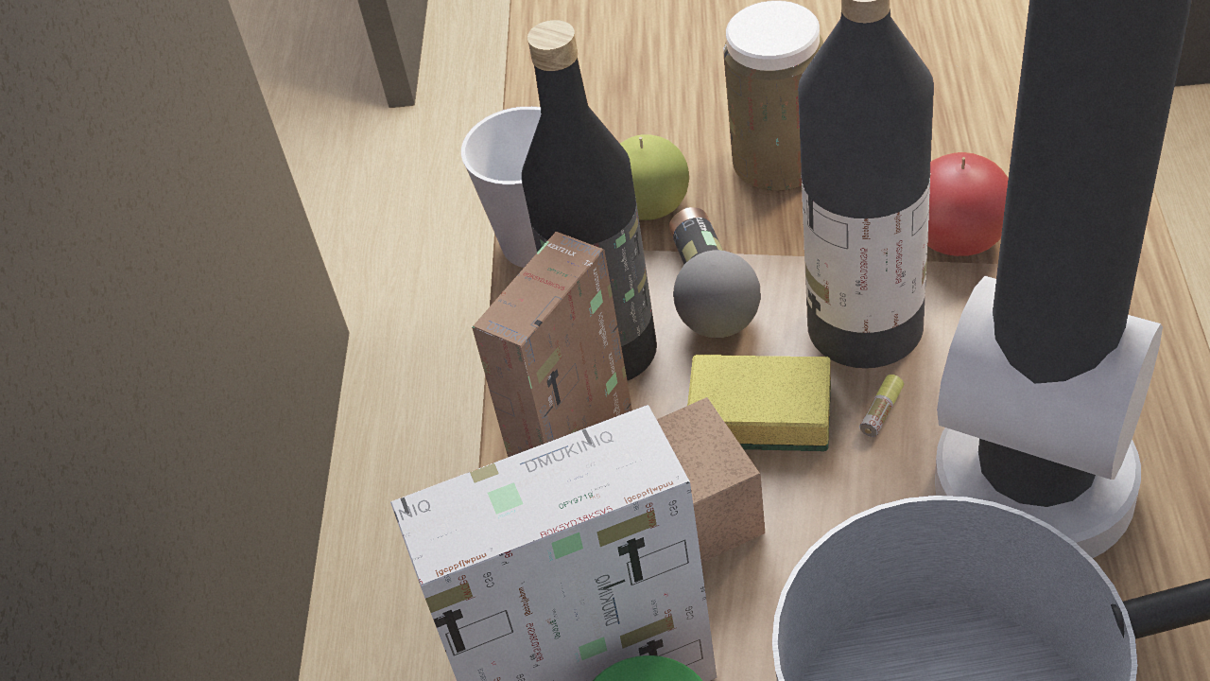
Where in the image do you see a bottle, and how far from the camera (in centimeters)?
(866,188), 103.0 centimeters

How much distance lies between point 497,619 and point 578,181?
313 millimetres

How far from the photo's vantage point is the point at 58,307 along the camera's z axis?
122.9 centimetres

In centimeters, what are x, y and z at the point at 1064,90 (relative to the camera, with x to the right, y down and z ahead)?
(23.5, -12.8, 79.7)

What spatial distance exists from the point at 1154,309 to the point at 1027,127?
392mm

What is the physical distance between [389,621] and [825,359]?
2.779ft

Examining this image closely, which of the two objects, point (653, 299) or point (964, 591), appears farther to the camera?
point (653, 299)

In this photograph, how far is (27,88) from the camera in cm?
120.8

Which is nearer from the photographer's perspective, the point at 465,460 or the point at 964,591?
the point at 964,591

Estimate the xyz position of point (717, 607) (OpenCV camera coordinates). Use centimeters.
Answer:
(7.6, 17.9, 104.3)

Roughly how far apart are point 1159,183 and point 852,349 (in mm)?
1149

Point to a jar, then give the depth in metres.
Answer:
[768, 90], 1.217 metres

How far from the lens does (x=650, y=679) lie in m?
0.905

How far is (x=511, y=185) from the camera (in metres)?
1.192

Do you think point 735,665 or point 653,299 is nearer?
point 735,665

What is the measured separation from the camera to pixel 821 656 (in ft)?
3.295

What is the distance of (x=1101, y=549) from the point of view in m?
1.025

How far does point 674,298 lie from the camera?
1183 mm

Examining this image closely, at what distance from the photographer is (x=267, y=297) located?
5.806 ft
